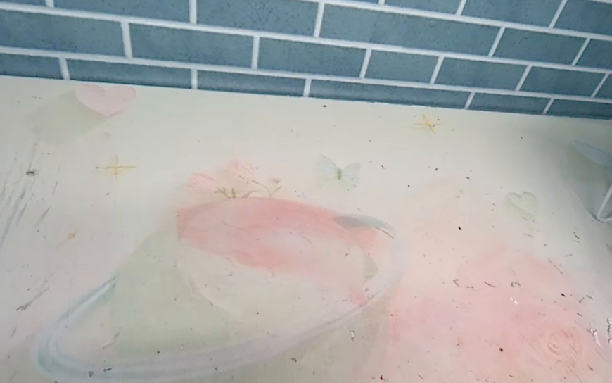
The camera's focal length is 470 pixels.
What distance separates the surface at <350, 137> from the camera in centimeters?

49.8 centimeters

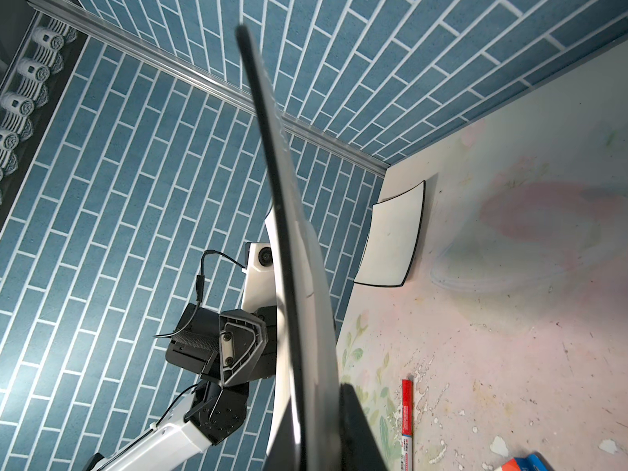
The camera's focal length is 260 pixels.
What distance separates the surface at <95, 437> from the camera in centimeters?

63.2 centimeters

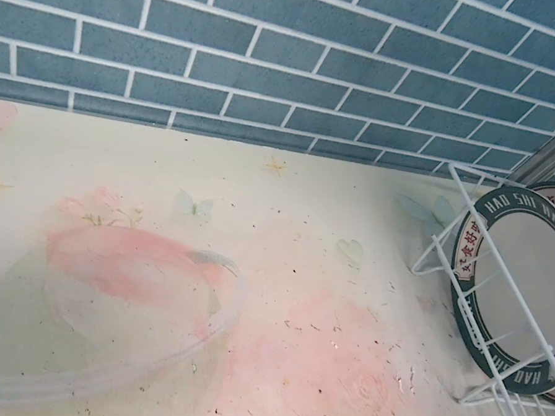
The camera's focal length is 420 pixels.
What distance separates the surface at <41, 410> from the camera in centimeters?

25.5 centimeters

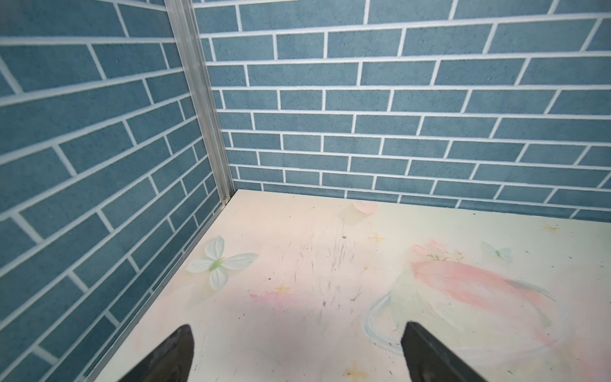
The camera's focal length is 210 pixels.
What distance separates the surface at <65, 251> from the camera in centimeters?

26.3 centimeters

